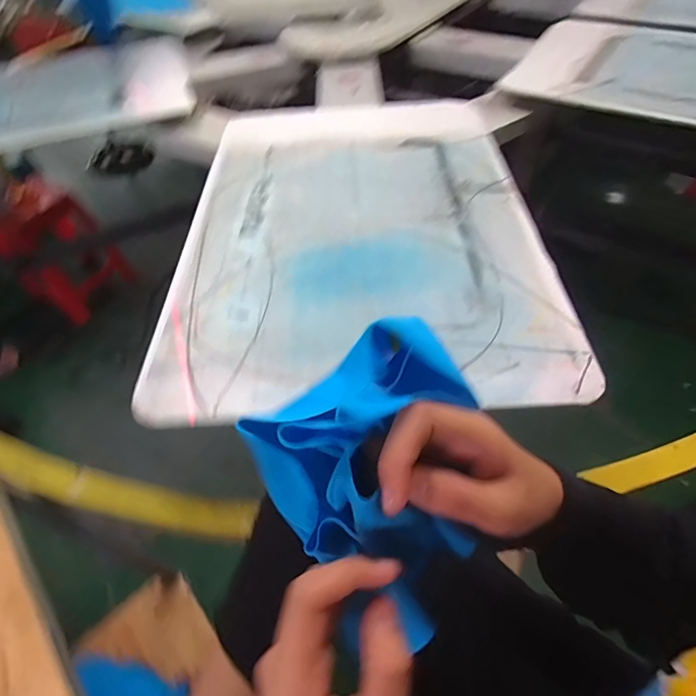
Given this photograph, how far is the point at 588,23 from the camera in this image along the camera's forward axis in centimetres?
135.7

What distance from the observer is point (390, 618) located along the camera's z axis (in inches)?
7.63

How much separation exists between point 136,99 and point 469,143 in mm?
959

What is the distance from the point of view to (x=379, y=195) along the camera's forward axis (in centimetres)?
79.9

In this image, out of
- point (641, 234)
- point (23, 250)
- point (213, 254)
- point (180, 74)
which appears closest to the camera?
point (213, 254)

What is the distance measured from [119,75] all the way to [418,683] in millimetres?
1589

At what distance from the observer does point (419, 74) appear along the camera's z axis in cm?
140.3

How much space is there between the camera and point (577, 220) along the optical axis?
1.59m

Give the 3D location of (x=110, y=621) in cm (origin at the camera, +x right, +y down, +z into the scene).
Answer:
(-52.0, 60.0, 93.5)

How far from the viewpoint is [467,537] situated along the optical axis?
0.21 meters

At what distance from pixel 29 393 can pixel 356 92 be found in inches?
61.77

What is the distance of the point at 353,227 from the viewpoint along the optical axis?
0.76 metres

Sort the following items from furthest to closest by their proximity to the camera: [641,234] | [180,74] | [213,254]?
[641,234] → [180,74] → [213,254]

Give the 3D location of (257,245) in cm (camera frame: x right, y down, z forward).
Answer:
(-15.4, -17.5, 72.7)

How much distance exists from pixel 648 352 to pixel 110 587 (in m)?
1.86

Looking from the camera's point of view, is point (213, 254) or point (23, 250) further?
point (23, 250)

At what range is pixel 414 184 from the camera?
805mm

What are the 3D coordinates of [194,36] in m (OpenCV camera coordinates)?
(-0.562, -1.142, 1.562)

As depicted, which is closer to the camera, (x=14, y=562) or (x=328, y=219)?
(x=14, y=562)

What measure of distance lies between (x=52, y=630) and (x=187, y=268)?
1.626 feet

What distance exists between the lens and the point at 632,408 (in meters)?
1.48

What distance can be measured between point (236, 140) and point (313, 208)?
0.30 m
